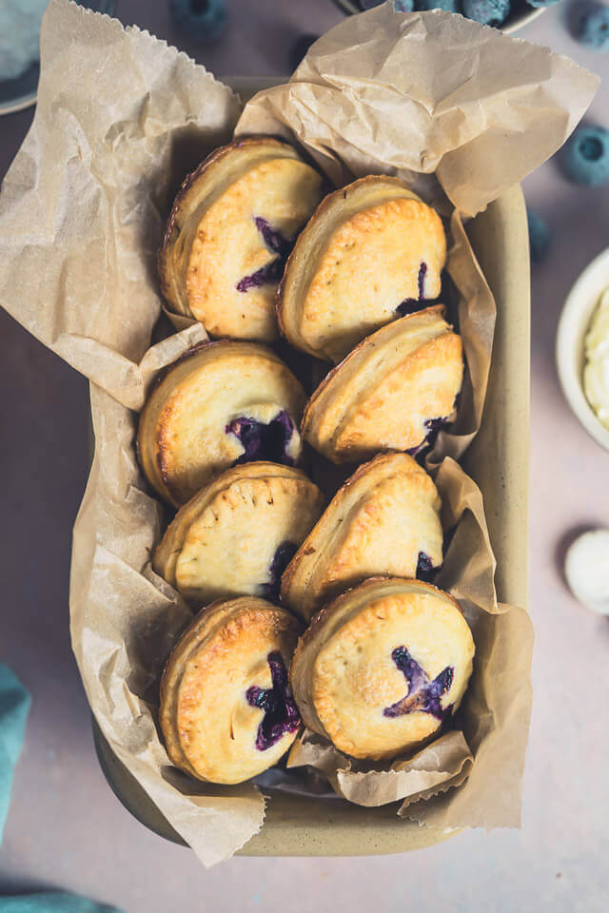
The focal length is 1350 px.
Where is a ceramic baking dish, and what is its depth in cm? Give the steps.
Pixel: (504, 534)
Endpoints: (293, 854), (521, 192)
Span in pixels = sqrt((521 - 293)^2 + (854 - 192)^2) = 700 px
Actual span: about 23.9 cm
Distance = focal length * actual span / span in pixels = 1350 * 23.9 / 700 = 46.1 cm
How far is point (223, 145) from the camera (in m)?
0.488
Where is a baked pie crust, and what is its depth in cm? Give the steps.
Pixel: (236, 236)
Endpoints: (204, 325), (272, 139)
Span in pixels = sqrt((272 - 204)^2 + (325 - 139)^2) = 198 px
Actual span: about 7.0 cm
Distance = focal length * actual span / span in pixels = 1350 * 7.0 / 198 = 47.7 cm
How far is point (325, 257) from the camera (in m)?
0.453
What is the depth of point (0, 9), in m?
0.525
